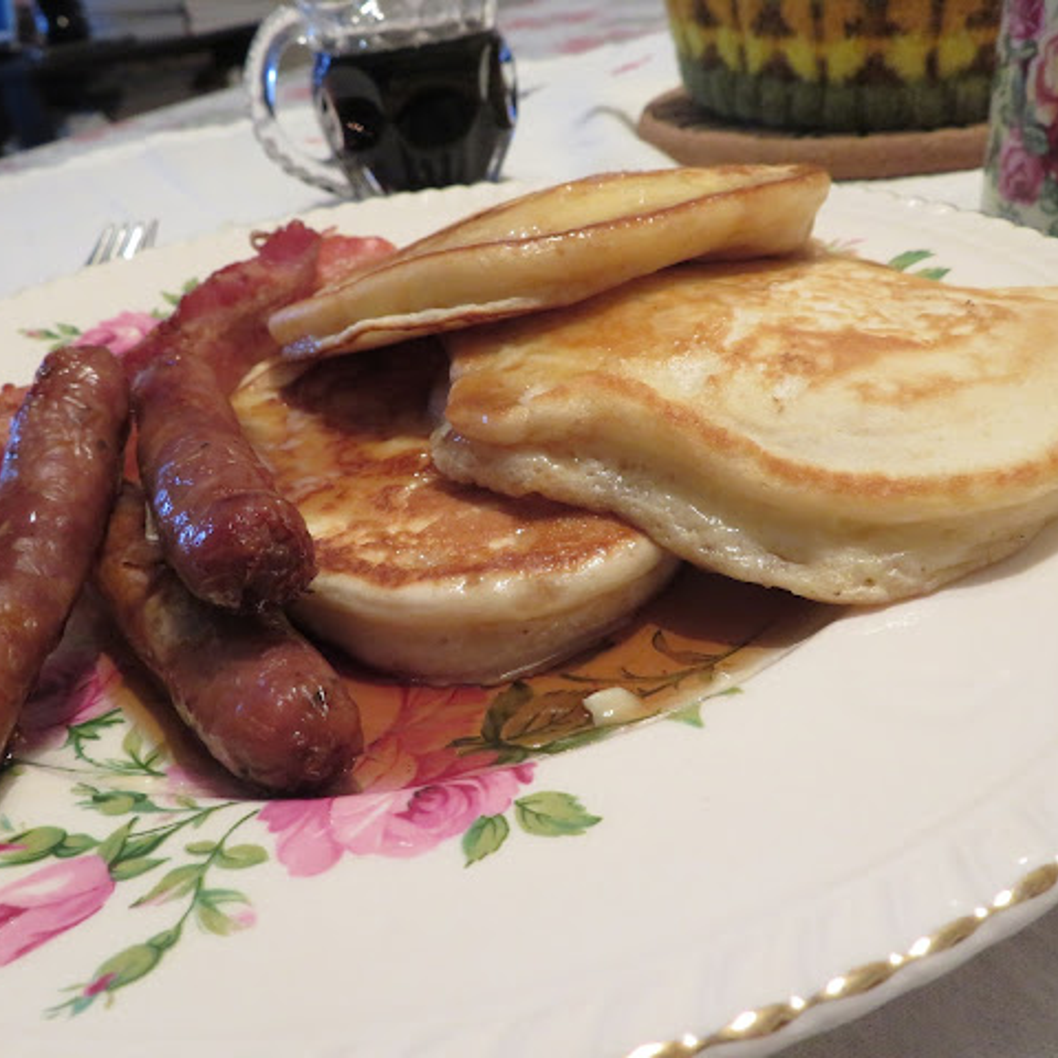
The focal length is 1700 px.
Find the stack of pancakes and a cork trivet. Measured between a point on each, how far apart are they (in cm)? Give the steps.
Stack of pancakes: pixel (673, 417), depth ≈ 26.3 cm
Cork trivet: pixel (818, 150), depth ≈ 47.2 cm
Difference in the image plane ≈ 10.6 cm
Depth difference = 47.2 - 26.3 = 20.9 cm
Distance = sqrt(difference in the image plane^2 + depth difference^2) = sqrt(10.6^2 + 20.9^2) = 23.4 cm
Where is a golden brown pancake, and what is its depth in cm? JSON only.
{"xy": [812, 413], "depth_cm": 26.5}
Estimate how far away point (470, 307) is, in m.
0.29
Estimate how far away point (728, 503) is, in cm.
26.5
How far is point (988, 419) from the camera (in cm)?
26.1
